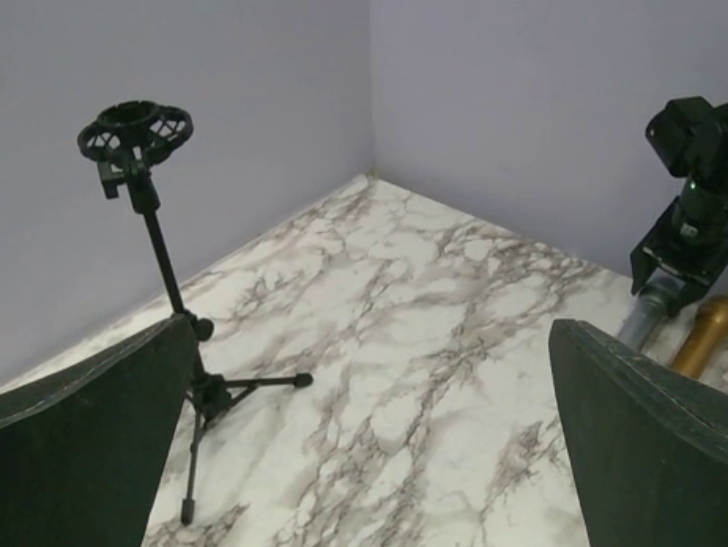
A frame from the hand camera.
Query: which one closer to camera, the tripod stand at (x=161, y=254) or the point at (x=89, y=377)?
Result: I'd say the point at (x=89, y=377).
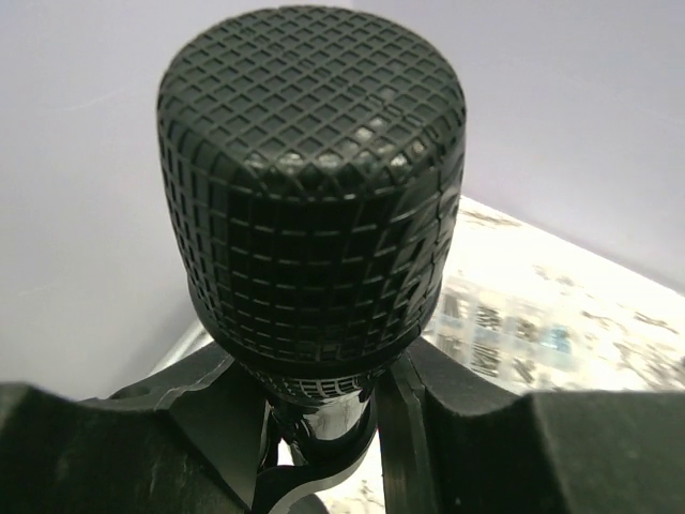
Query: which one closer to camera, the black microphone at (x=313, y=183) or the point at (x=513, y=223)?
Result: I'd say the black microphone at (x=313, y=183).
